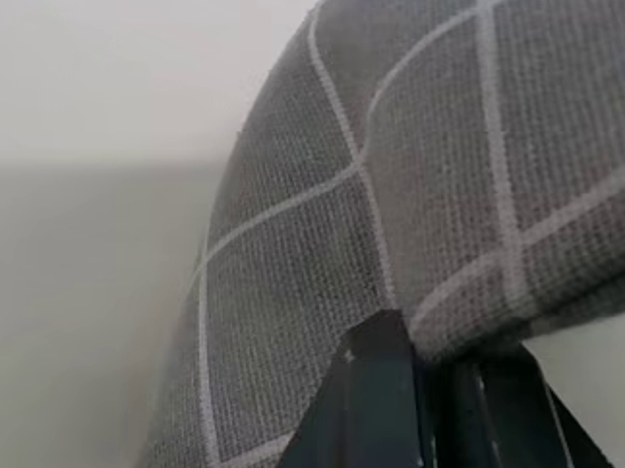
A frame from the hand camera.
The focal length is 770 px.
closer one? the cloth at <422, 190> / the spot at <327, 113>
the cloth at <422, 190>

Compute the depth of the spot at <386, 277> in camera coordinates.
10.1cm

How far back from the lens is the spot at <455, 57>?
10.2cm

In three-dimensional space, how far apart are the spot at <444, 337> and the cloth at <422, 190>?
2.4cm

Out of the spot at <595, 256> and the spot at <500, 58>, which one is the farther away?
the spot at <500, 58>

